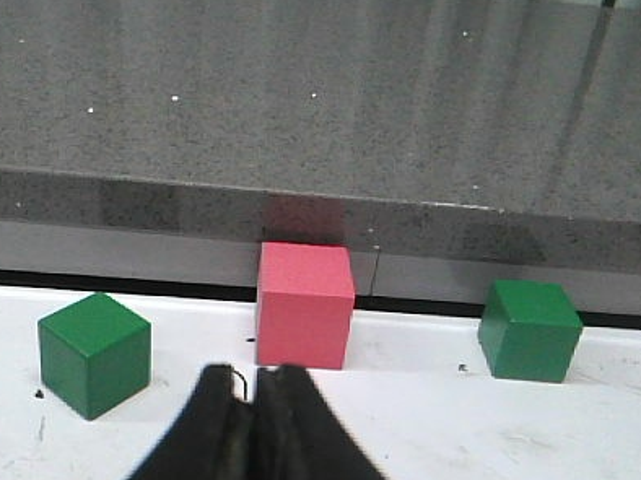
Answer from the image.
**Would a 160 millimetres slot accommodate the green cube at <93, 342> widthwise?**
yes

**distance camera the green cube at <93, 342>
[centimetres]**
approximately 45.6 centimetres

